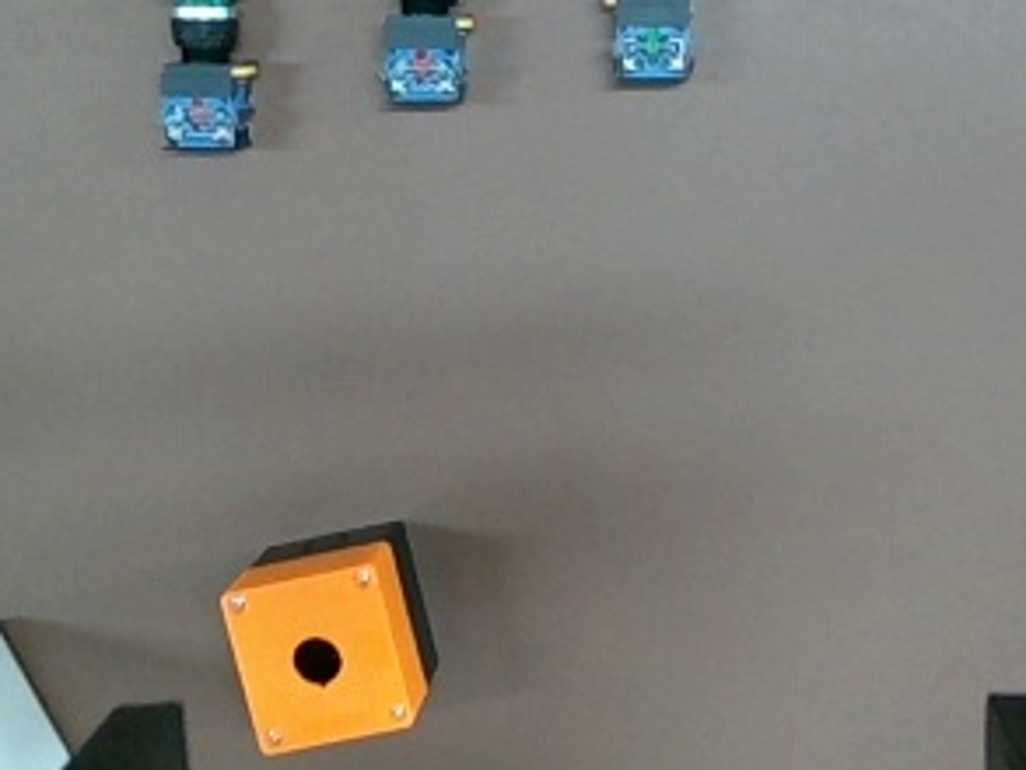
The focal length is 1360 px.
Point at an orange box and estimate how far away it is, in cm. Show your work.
Position in the image: (330, 635)
Opposite edges: (237, 662), (424, 618)
Size in pixels = sqrt((424 - 237)**2 + (662 - 618)**2) = 192 px
Real size ~ 8.5 cm
Distance from the camera = focal length * real size / size in pixels = 1360 * 8.5 / 192 = 60.2 cm
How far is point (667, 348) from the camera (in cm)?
65.0
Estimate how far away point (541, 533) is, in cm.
66.1
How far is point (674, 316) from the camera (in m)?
0.648
